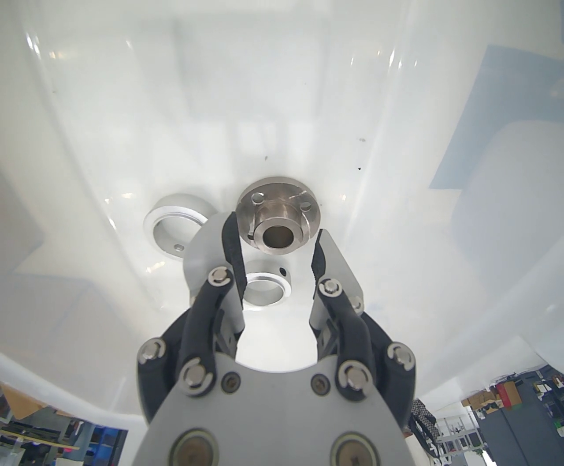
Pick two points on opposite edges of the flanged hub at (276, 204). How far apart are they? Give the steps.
Actual span ≈ 4.8 cm
Edge pixels: (272, 177), (285, 254)
Apparent span = √((285 − 272)² + (254 − 177)²) = 78 px
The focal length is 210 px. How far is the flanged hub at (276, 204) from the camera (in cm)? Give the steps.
Distance = focal length × actual span / apparent span = 210 × 4.8 / 78 = 12.9 cm
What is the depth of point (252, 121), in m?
0.11
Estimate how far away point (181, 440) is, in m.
0.05
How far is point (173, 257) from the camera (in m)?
0.15
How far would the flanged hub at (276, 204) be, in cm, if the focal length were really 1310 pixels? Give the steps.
Distance = focal length × actual span / apparent span = 1310 × 4.8 / 78 = 80.6 cm
